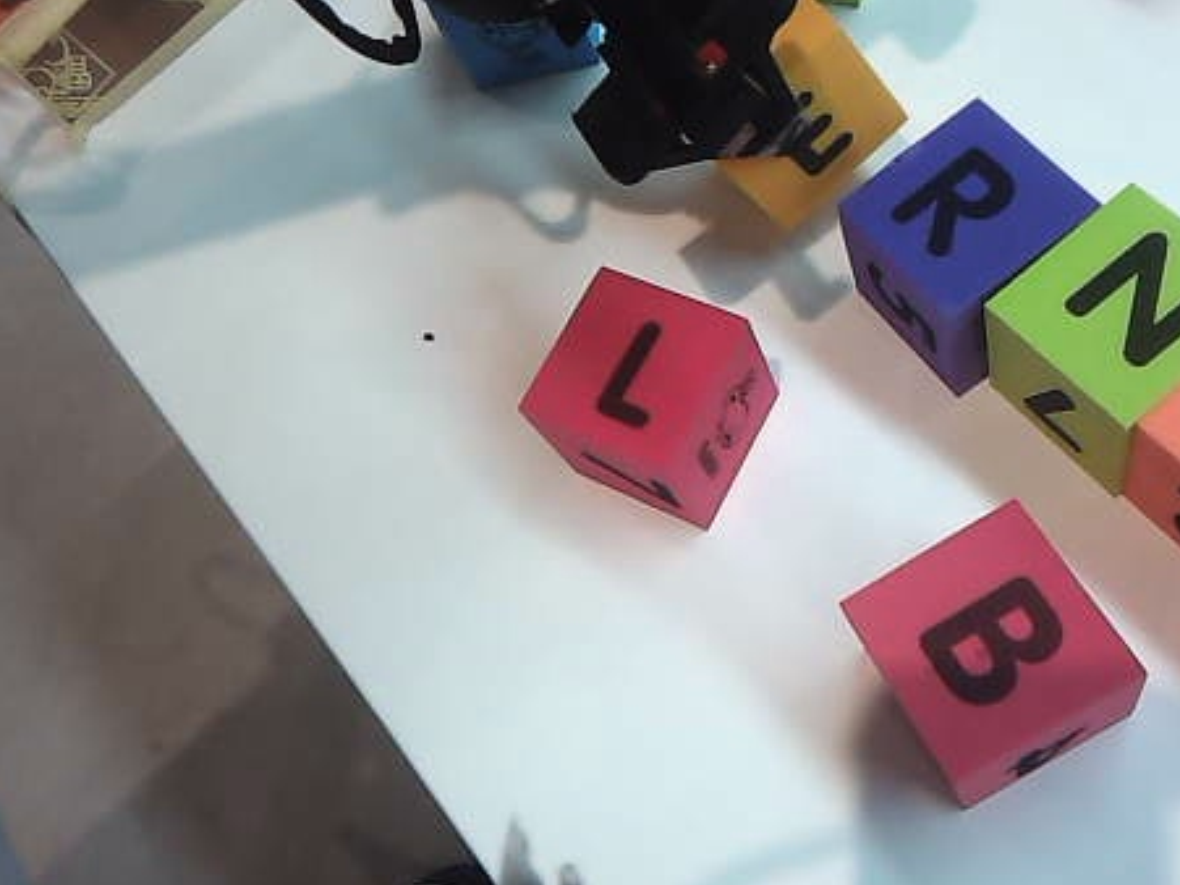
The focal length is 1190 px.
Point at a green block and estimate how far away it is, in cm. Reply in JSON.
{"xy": [1134, 299], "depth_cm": 30.1}
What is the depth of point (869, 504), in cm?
35.4
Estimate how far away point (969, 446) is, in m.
0.352
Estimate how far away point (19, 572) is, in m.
1.430
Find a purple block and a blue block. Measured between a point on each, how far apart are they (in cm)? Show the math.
Purple block: at (971, 205), depth ≈ 32.3 cm
Blue block: at (495, 51), depth ≈ 43.9 cm
Offset in the image plane ≈ 16.6 cm
Depth offset = 43.9 - 32.3 = 11.6 cm
Distance = sqrt(offset in the image plane^2 + depth offset^2) = sqrt(16.6^2 + 11.6^2) = 20.3 cm
